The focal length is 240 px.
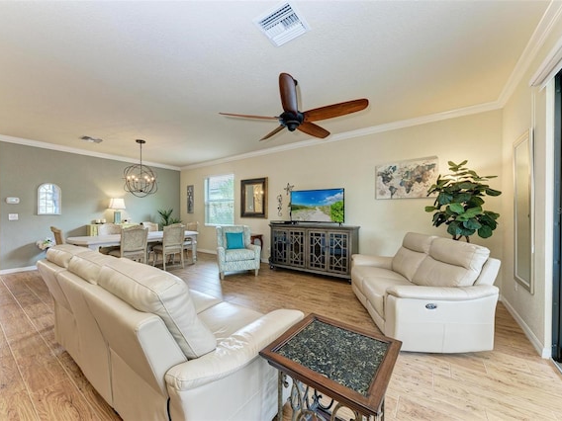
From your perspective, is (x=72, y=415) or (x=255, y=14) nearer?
(x=72, y=415)

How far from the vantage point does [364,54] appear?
7.46 ft

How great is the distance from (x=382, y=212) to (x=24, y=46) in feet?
15.5

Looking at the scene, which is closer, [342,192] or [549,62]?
[549,62]

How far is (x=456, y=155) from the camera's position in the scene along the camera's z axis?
141 inches

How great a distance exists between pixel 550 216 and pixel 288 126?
7.62 feet

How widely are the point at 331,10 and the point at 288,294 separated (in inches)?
126

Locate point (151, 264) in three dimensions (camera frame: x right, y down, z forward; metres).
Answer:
(-2.75, 1.15, 5.08)

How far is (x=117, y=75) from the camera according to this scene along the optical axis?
252cm

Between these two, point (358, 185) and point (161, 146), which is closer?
point (358, 185)

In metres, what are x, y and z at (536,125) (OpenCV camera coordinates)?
(2.32, -0.78, 2.25)

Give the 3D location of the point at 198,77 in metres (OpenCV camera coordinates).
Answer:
(-0.89, -1.43, 2.58)

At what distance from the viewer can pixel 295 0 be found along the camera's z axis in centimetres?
166

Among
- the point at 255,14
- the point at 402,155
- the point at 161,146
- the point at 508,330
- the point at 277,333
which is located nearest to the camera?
the point at 277,333

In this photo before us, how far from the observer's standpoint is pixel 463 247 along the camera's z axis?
239 centimetres

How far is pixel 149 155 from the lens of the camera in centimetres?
606

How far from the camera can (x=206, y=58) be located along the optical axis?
2282mm

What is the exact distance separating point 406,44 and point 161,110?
304cm

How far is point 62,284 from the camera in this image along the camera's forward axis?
1484 mm

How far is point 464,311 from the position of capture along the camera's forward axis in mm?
2037

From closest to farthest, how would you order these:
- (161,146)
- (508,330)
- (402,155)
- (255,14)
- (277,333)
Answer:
(277,333), (255,14), (508,330), (402,155), (161,146)

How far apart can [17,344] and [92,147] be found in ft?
14.8

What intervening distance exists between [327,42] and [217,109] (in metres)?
1.83
